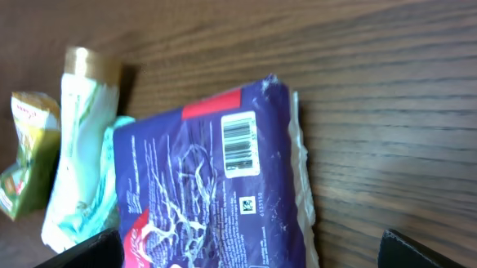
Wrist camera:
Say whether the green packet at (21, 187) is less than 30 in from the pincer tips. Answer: yes
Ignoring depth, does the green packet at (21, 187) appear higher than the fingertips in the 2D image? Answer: yes
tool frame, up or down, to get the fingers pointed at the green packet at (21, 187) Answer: down
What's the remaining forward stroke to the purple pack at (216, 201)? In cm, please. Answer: about 4.1 cm
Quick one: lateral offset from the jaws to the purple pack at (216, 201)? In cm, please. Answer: 1.7 cm left
